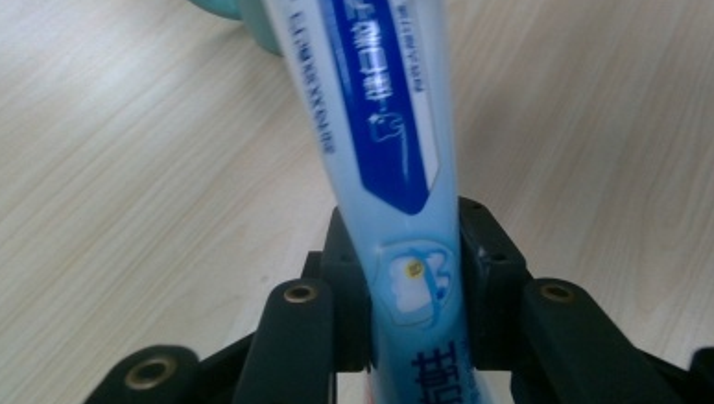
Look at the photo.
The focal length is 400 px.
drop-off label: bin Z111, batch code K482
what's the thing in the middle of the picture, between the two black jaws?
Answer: it's a light blue and white tube that looks like toothpaste, with dark blue printing on it.
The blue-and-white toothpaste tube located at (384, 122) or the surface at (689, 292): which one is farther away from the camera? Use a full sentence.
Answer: Between the blue-and-white toothpaste tube located at (384, 122) and the surface at (689, 292), the object deeper in the scene is the surface at (689, 292).
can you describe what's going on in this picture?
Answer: a black gripper is holding a blue and white tube with chinese writing on it, over a light wood-look surface. part of a teal object pokes in at the top left edge.
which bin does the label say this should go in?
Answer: the label says it should go in bin Z111.
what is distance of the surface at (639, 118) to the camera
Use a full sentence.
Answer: The camera is separated from the surface at (639, 118) by 23.0 cm.
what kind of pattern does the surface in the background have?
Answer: it has a pale, streaky wood grain pattern.
